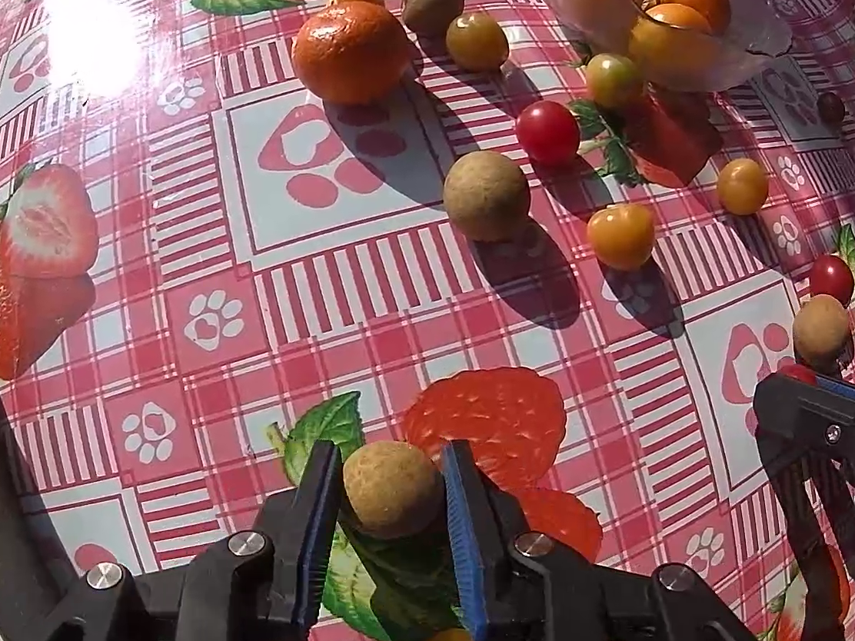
If you slide a card upward over the picture from the bottom, which of the orange tomato at 620,236 or the mandarin at 351,51 disappears sooner? Return JSON.
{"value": "the orange tomato"}
If you cropped inward from the right edge of this photo, which would be cut off first, the orange tomato at 620,236 or the mandarin at 351,51? Return JSON.
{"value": "the orange tomato"}
On a mirror-reversed display of this view, which side of the mandarin at 351,51 would the large longan at 486,196 show up on, left or right? Return JSON.
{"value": "left"}
A vertical line sweeps across the photo from left to right. Which does it reach last, the orange tomato at 620,236 or the brown kiwi-like fruit at 432,4? Return JSON.
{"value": "the orange tomato"}
